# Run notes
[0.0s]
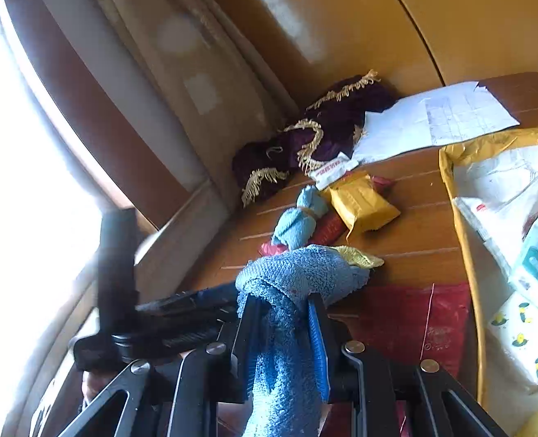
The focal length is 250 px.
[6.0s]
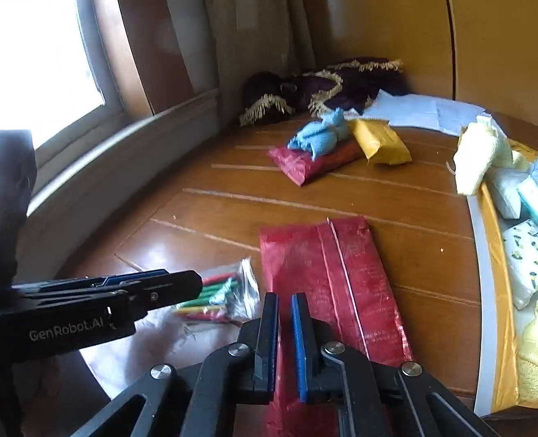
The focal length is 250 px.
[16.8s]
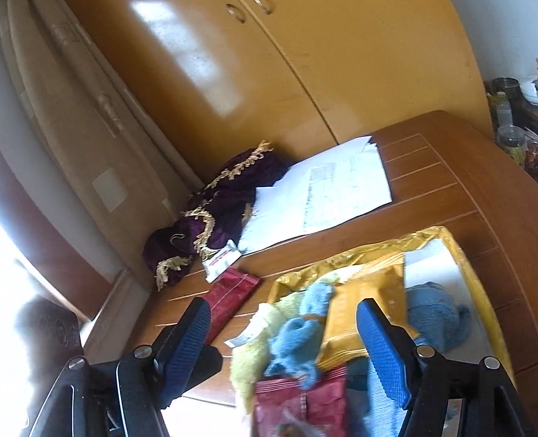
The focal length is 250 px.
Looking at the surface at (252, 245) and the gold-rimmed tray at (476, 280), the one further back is the surface at (252, 245).
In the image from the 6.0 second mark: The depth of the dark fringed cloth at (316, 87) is 47 cm.
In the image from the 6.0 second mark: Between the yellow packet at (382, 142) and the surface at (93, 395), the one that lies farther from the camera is the yellow packet at (382, 142).
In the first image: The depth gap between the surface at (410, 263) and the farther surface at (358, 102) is 30 cm.
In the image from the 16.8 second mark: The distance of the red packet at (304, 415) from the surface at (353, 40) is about 61 cm.
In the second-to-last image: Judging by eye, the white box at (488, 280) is 12 cm from the camera.
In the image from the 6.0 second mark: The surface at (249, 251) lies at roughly 21 cm from the camera.
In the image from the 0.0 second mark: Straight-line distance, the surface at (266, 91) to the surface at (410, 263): 61 cm.
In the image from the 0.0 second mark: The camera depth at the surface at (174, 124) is 49 cm.
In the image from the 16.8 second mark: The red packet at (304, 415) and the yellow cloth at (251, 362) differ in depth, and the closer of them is the red packet.
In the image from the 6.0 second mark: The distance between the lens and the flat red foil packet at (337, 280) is 15 cm.
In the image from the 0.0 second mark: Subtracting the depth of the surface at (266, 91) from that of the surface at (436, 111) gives -28 cm.
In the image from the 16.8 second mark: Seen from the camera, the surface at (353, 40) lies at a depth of 42 cm.
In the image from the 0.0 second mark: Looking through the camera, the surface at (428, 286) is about 16 cm away.
